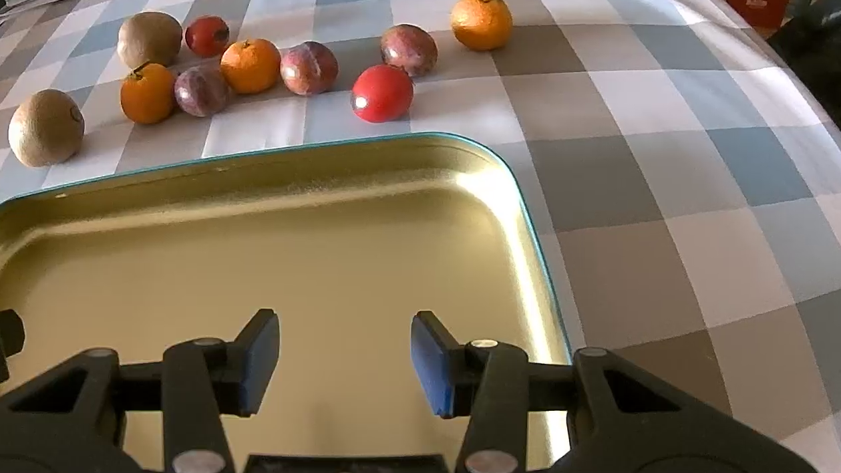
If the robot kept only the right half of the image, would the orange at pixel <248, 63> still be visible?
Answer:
no
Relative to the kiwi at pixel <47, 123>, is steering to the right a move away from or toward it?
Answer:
away from
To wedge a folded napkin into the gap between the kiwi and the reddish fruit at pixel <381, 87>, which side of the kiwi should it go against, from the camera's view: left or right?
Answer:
right
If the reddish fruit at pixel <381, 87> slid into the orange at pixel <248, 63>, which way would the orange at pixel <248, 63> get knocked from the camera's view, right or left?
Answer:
left
